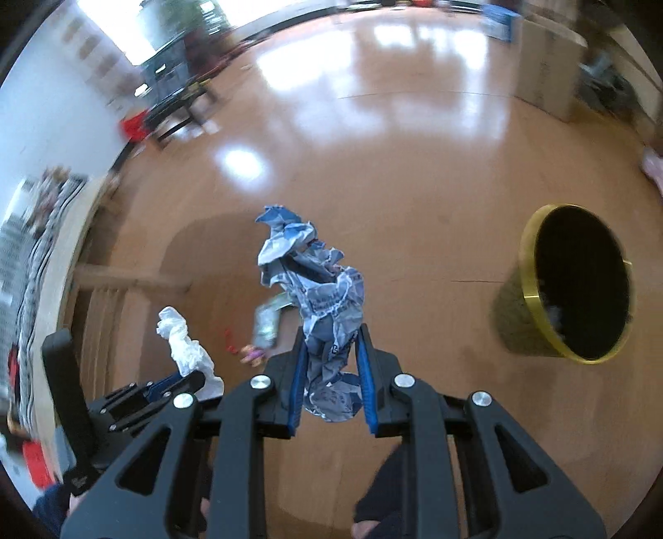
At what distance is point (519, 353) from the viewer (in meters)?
0.424

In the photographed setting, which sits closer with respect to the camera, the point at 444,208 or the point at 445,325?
the point at 445,325

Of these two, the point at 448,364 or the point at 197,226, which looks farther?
the point at 197,226

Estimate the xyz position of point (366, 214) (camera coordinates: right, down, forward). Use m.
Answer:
(0.088, -0.151, 0.653)

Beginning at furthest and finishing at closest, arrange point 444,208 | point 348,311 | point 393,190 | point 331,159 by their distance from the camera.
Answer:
1. point 331,159
2. point 393,190
3. point 444,208
4. point 348,311

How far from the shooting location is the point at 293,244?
0.110 meters

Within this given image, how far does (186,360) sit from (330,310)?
0.621ft

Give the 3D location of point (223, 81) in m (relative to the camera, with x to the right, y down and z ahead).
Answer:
(-0.905, -1.574, 1.518)

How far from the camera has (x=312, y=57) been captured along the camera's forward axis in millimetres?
1189

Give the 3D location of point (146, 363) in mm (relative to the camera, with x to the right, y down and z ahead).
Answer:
(-692, 340, 711)

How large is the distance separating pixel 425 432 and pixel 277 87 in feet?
5.042

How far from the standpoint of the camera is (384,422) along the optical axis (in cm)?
6.5

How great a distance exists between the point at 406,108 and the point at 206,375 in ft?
3.203

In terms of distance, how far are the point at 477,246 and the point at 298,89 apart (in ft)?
3.635

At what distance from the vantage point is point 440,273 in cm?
54.3

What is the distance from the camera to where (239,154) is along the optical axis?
3.078 feet

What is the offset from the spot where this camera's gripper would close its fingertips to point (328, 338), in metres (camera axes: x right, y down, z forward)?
(-0.003, -0.007, -0.019)

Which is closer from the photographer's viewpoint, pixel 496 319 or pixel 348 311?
pixel 348 311

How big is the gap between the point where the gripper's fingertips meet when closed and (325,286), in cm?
3.4

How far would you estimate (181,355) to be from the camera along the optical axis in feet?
0.702

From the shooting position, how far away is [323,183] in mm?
734

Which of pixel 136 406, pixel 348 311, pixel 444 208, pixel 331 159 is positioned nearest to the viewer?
pixel 348 311

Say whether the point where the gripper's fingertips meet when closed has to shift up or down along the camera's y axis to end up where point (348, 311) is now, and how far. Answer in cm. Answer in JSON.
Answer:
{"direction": "up", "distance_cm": 1.9}

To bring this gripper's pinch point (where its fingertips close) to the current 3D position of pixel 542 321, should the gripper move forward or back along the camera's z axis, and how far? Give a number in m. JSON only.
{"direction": "forward", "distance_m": 0.103}

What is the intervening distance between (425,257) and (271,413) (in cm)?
55.7

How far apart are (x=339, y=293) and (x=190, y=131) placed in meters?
1.718

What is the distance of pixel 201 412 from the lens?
6.3 centimetres
